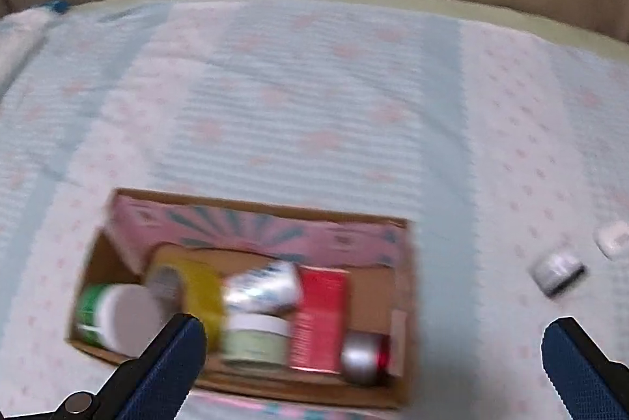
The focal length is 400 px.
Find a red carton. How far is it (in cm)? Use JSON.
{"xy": [319, 318], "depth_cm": 35.2}
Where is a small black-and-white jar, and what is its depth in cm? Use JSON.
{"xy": [557, 270], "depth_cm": 40.1}
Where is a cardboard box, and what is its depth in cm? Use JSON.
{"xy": [405, 327], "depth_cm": 31.2}
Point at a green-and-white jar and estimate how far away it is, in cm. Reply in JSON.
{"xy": [114, 311], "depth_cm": 27.6}
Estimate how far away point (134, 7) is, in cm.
69.5
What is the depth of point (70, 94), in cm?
55.2
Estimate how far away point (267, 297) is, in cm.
35.8
